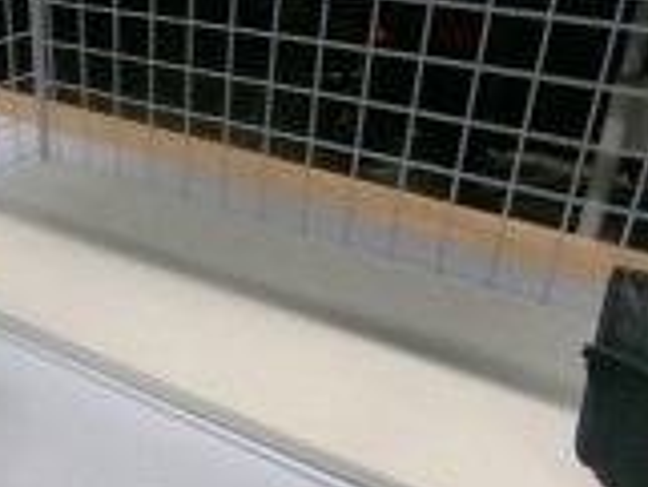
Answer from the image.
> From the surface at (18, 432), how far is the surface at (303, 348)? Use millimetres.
about 129 mm
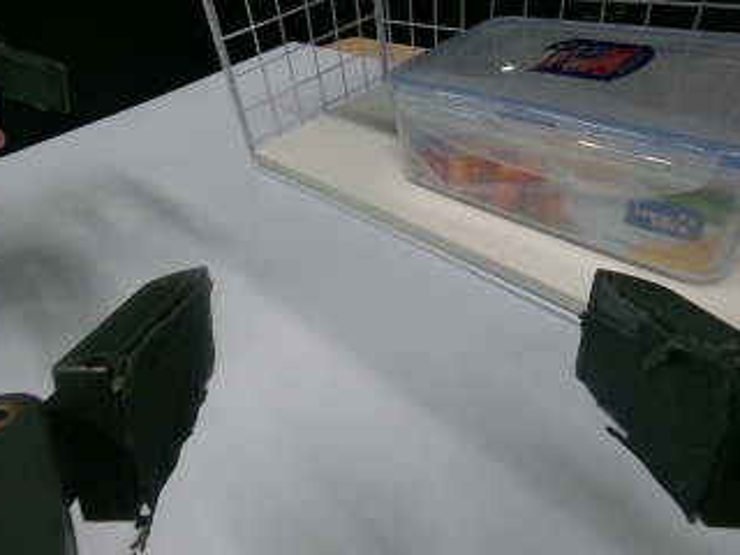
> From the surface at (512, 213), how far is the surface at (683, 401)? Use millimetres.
about 216 mm
